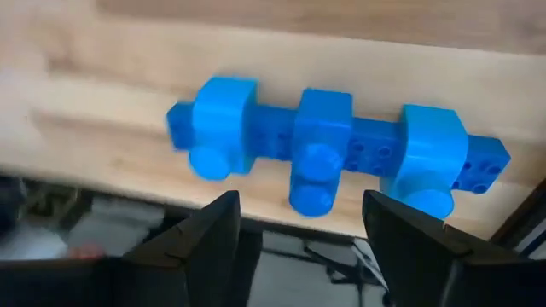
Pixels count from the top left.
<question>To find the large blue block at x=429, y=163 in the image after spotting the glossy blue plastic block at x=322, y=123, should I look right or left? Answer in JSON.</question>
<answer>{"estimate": "right"}</answer>
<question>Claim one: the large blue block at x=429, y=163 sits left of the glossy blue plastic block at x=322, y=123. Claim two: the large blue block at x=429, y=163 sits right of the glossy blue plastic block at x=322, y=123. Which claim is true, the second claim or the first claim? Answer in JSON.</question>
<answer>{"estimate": "the second claim"}</answer>
